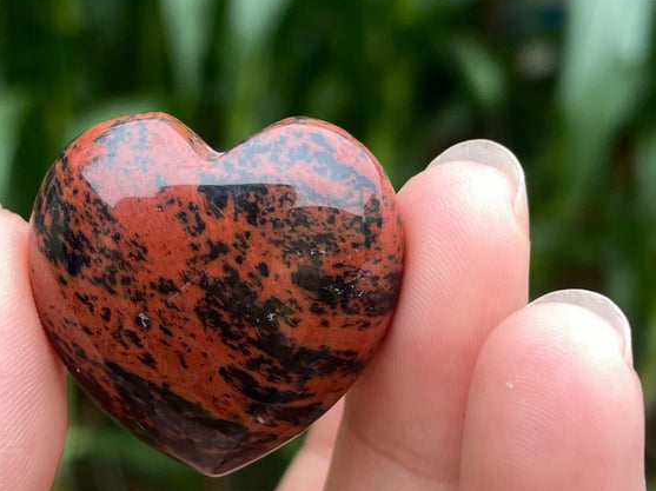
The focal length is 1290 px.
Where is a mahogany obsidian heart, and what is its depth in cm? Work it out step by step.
Location: (217, 279)
Edges: (30, 265), (397, 290)
Apparent span = √((397 - 30)² + (290 - 265)²) = 368 px
Physical span ≈ 3.0 cm
Distance from the camera = focal length · physical span / apparent span = 1290 · 3.0 / 368 = 10.5 cm
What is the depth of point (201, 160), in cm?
10.5
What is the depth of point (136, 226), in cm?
10.5
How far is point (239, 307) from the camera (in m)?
0.104
